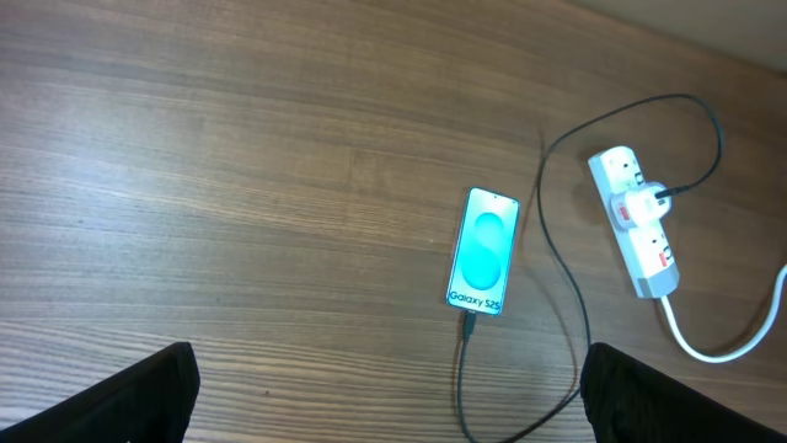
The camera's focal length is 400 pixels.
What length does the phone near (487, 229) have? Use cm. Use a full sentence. The longest side of the phone near (487, 229) is approximately 14.5 cm.
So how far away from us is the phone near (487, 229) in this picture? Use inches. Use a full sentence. The distance from the camera to the phone near (487, 229) is 19.1 in.
